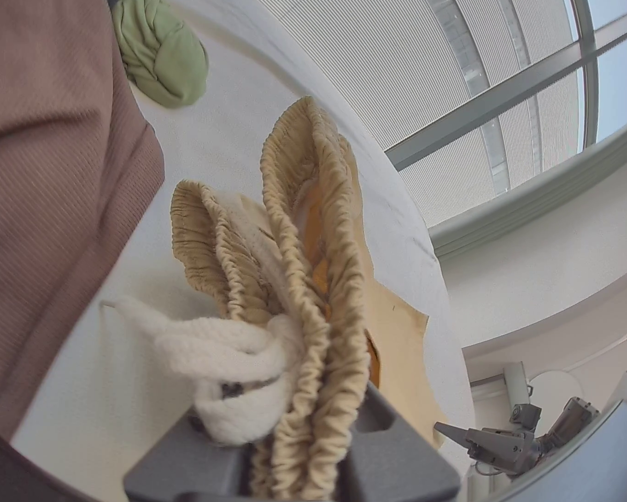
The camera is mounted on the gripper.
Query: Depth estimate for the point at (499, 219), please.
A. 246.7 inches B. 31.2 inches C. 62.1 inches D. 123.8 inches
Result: C
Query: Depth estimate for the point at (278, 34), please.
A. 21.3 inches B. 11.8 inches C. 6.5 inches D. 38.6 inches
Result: A
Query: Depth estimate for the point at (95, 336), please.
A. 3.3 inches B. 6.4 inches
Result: A
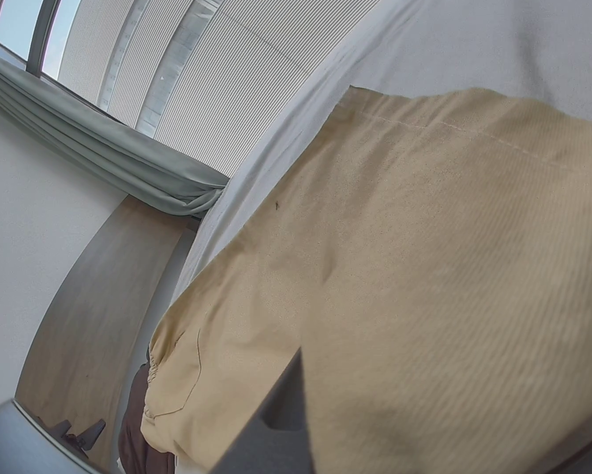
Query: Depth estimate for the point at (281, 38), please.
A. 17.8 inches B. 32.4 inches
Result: B
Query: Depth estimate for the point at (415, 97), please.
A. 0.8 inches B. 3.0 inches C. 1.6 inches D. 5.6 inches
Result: D
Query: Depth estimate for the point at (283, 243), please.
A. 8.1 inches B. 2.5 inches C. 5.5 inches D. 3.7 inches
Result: A
